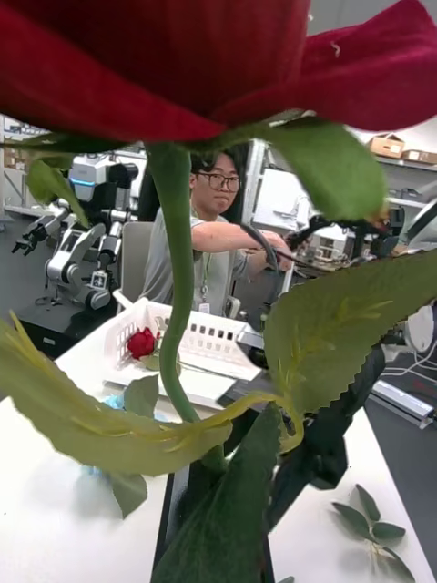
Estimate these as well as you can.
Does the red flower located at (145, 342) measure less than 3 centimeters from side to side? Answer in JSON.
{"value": false}
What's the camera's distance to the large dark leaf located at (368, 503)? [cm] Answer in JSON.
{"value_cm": 56.6}
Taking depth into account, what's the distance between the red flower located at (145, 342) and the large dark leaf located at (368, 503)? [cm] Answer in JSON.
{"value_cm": 53.2}
